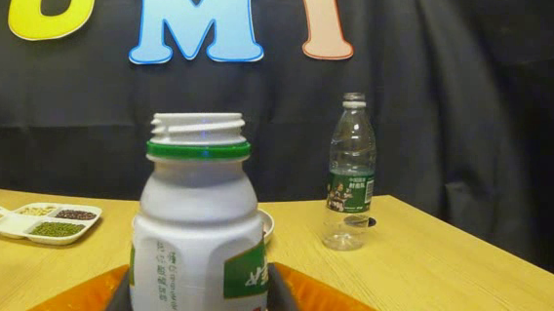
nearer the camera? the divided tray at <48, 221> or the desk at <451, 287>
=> the desk
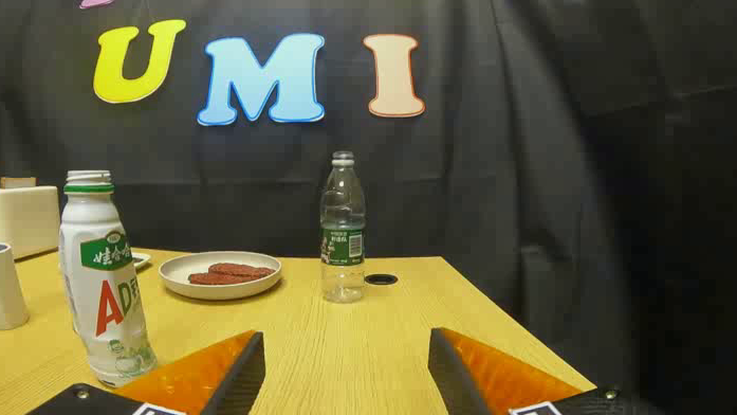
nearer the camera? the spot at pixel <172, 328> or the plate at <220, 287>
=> the spot at pixel <172, 328>
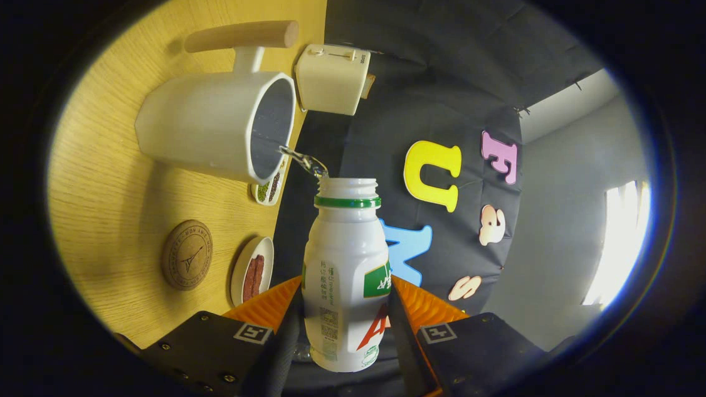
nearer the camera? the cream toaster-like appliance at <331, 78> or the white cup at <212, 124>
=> the white cup
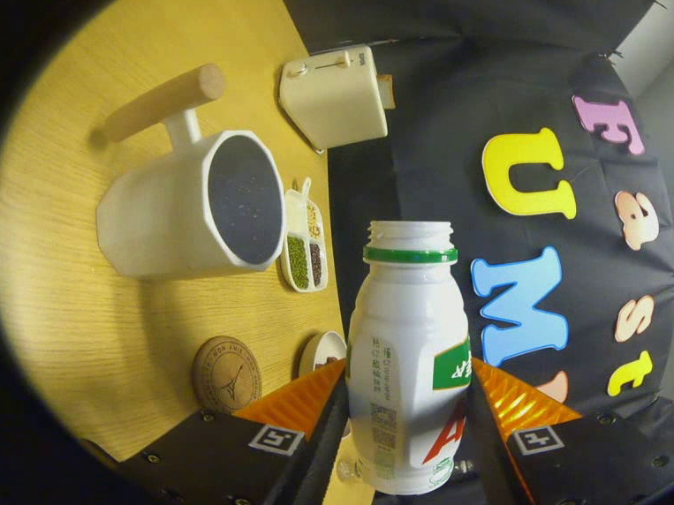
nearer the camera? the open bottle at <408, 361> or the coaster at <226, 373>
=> the open bottle
